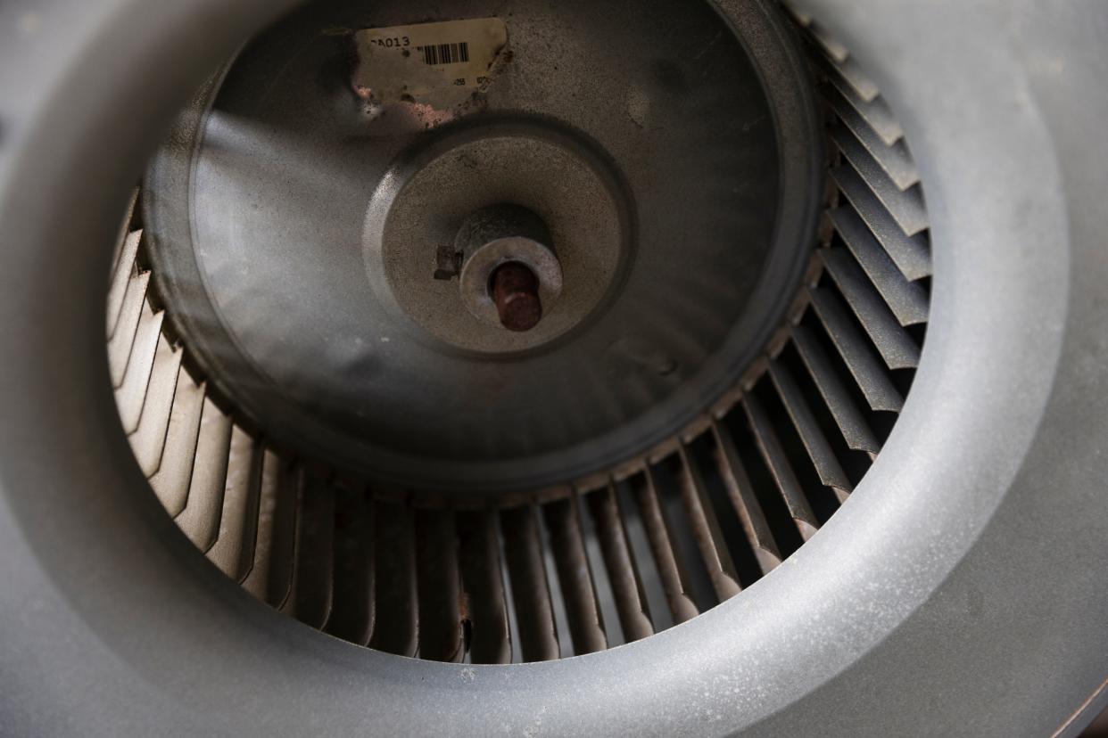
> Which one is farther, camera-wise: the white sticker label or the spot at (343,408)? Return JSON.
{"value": "spot at (343,408)"}
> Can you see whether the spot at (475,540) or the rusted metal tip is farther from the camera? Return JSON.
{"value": "spot at (475,540)"}
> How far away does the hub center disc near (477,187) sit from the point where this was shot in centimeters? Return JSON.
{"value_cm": 39.6}
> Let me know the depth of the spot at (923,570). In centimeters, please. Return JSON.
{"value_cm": 33.0}
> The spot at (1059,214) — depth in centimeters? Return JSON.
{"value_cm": 31.3}
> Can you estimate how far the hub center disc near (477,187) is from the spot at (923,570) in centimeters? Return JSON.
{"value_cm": 16.4}
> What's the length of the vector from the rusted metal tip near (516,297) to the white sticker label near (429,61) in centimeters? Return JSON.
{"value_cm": 6.9}
